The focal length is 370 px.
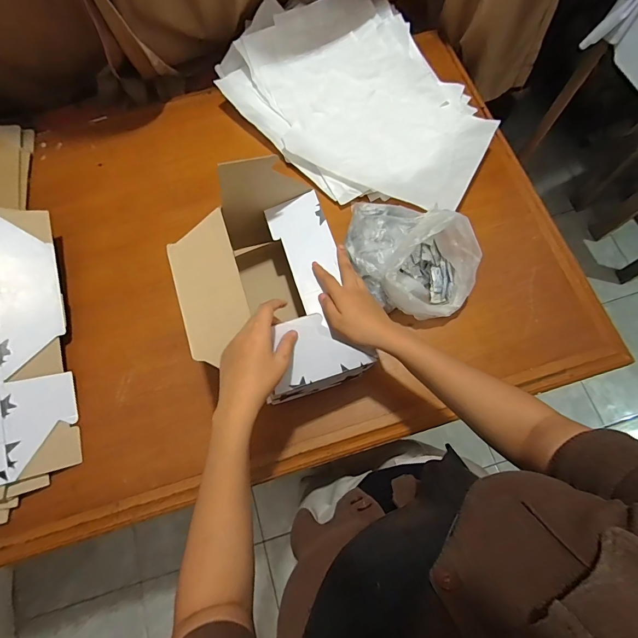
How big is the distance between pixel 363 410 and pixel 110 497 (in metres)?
0.399

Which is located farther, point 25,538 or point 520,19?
point 520,19

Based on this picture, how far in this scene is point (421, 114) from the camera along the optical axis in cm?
69.8

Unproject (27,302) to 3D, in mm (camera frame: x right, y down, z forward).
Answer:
(-461, -25, 584)

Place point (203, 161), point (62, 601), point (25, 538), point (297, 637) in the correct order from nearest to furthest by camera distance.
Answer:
point (297, 637)
point (25, 538)
point (203, 161)
point (62, 601)

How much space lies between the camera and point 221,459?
1.180ft

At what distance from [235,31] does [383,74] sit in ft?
1.034

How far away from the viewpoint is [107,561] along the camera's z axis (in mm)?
1144

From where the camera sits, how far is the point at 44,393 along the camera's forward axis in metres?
0.566

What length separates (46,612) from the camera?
43.59 inches

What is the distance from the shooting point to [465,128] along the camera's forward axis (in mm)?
661

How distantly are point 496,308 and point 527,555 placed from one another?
470 millimetres

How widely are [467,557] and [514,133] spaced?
1774 millimetres

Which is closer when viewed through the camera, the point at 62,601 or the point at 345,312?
the point at 345,312

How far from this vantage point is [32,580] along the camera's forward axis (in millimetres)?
1145

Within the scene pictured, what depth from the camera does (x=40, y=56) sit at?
0.704 metres

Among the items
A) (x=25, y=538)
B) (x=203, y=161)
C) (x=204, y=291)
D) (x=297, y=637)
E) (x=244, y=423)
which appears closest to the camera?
(x=297, y=637)

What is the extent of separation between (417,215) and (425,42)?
49.2 cm

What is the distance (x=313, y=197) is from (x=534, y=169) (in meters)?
1.413

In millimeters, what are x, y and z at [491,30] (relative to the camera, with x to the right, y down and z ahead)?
(340, -567, 728)

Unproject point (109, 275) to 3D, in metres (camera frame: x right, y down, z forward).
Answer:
(-0.368, -0.076, 0.649)

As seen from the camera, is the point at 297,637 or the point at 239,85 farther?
the point at 239,85

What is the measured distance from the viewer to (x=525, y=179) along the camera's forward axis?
681mm
